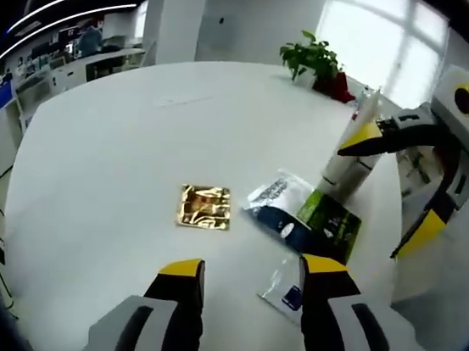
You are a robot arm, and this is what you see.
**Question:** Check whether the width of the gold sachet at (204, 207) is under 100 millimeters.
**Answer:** yep

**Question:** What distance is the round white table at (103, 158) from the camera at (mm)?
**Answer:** 219 millimeters

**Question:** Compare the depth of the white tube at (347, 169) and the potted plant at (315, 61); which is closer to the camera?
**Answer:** the white tube

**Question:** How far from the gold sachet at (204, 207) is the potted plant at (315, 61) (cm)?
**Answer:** 96.8 centimeters

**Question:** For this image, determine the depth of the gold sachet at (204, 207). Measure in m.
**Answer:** 0.209 meters

